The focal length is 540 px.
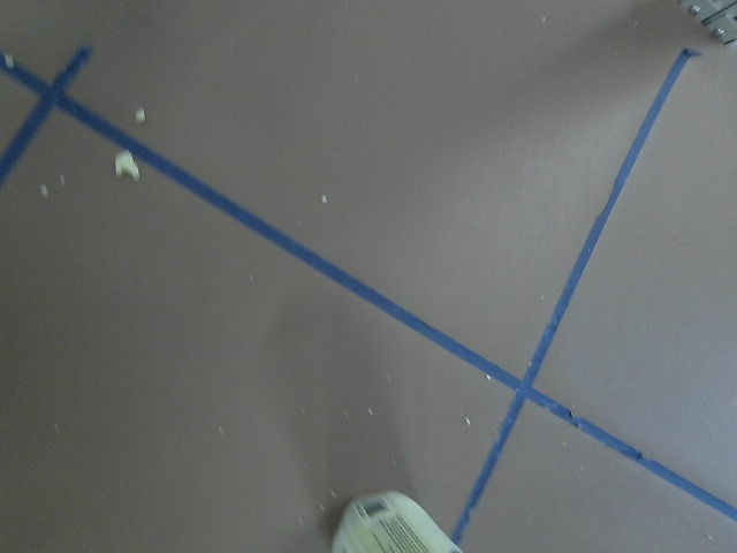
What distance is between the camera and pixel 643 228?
46.2cm

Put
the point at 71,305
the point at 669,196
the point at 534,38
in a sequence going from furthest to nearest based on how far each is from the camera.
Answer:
the point at 669,196 > the point at 534,38 > the point at 71,305

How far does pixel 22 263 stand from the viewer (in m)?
0.341

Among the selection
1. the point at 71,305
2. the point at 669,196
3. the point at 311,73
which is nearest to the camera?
the point at 71,305

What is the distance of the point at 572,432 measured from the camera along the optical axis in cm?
43.6

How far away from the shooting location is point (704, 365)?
47.2cm

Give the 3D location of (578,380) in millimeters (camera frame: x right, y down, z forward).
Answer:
(172, 83, 440)

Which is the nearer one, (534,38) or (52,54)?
(52,54)

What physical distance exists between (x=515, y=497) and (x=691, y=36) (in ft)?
1.424

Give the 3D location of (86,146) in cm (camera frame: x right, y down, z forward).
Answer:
(-18.7, -8.8, 35.4)

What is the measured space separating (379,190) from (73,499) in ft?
0.961

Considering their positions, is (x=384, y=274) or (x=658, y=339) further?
(x=658, y=339)

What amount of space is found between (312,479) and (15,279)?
0.778 feet

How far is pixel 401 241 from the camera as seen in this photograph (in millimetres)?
406

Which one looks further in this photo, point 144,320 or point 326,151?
point 326,151

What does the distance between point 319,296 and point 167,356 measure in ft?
0.364

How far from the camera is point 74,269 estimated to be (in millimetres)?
349

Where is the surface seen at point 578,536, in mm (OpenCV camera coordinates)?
(170, 208, 433)

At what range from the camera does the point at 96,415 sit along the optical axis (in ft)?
1.142

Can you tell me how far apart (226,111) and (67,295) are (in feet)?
0.535

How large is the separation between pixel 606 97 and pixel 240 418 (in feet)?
1.296

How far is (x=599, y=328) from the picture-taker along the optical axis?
44.7 cm

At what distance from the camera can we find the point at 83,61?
0.355 metres
